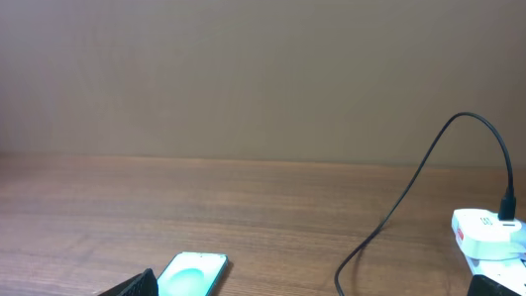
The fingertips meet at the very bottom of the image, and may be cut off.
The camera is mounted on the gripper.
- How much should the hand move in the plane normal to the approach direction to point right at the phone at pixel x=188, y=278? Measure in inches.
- Left by 5.4 in and down by 7.2 in
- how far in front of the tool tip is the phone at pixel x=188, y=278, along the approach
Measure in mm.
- Approx. 202 mm
